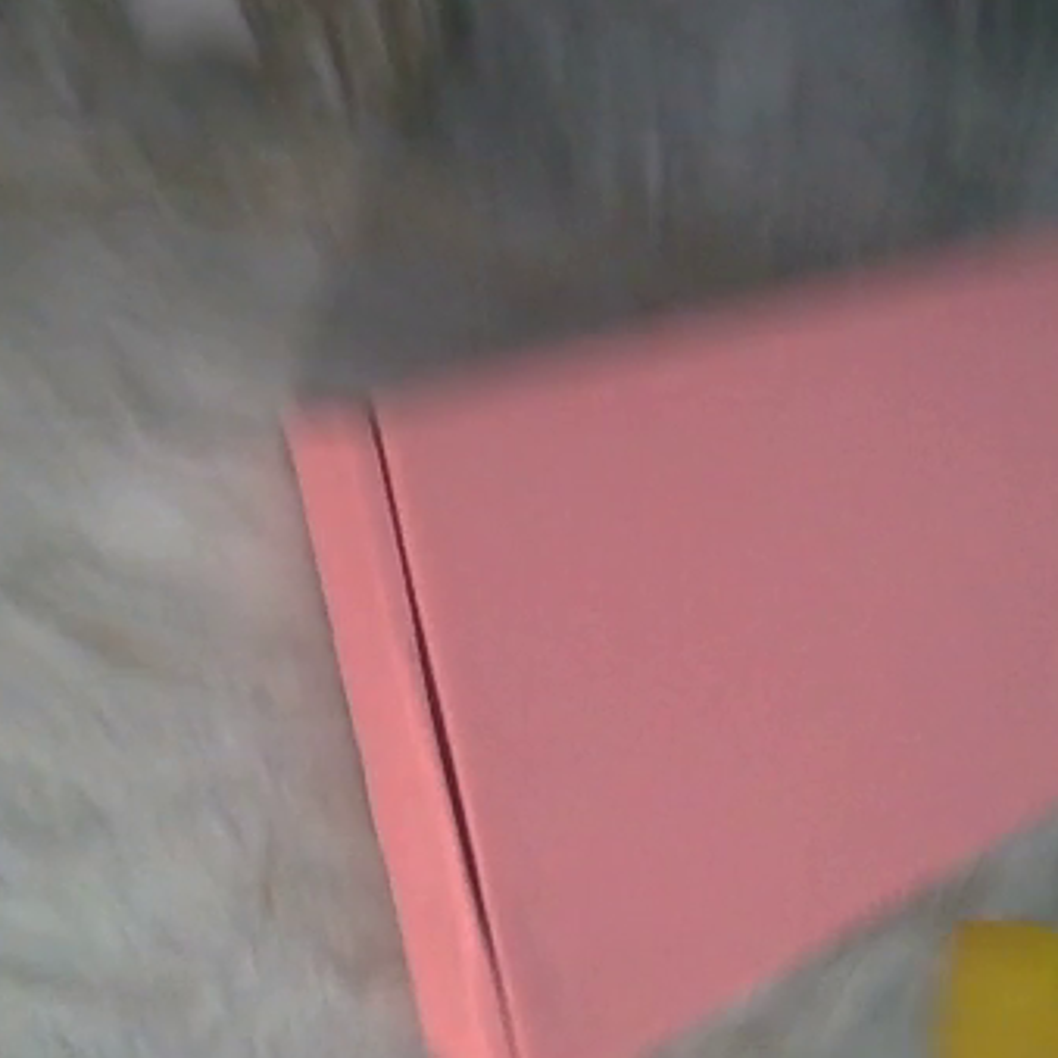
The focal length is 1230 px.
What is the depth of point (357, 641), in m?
0.21
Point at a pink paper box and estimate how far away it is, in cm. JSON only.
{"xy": [738, 613], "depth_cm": 23.1}
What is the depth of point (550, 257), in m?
0.25
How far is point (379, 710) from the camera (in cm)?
21.5
